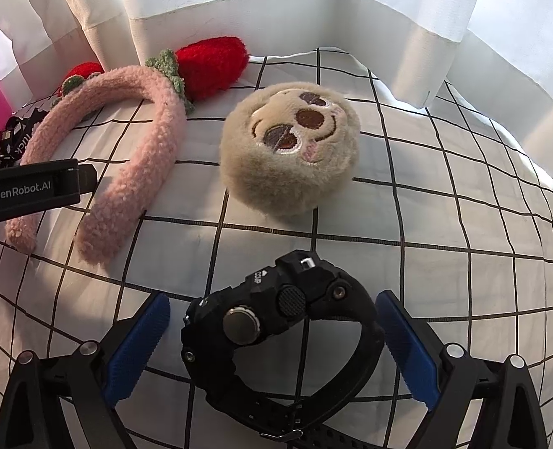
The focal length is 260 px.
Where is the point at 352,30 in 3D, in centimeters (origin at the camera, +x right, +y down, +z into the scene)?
(6.9, -17.4, 17.6)

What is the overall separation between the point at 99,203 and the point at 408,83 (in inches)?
8.65

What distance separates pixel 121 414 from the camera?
8.4cm

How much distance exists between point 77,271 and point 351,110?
0.575 feet

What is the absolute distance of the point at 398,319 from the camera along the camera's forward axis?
8.5 cm

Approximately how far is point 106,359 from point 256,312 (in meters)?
0.05

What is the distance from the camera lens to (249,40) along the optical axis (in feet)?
0.55

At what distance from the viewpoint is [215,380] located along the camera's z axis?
7.4cm

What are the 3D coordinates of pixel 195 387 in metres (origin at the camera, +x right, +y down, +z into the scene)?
(-0.036, 0.073, 0.095)

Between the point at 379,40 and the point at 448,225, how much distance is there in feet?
0.50

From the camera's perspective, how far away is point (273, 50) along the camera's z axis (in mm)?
184

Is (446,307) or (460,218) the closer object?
(446,307)

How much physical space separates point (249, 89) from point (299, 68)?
0.05m

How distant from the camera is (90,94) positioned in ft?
0.50

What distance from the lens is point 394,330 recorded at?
87 millimetres

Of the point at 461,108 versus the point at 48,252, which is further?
the point at 461,108

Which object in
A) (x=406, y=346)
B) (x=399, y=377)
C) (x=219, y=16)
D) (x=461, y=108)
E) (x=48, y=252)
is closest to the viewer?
(x=406, y=346)

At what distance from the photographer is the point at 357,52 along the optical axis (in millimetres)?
192

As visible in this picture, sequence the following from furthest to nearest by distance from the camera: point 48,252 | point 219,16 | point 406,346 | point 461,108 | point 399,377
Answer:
point 461,108 → point 219,16 → point 48,252 → point 399,377 → point 406,346

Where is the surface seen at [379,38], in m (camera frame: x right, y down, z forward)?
(0.084, -0.150, 0.157)

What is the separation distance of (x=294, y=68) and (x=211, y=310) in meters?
0.20

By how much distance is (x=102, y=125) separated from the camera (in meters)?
0.16

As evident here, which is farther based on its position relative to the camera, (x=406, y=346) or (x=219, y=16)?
(x=219, y=16)
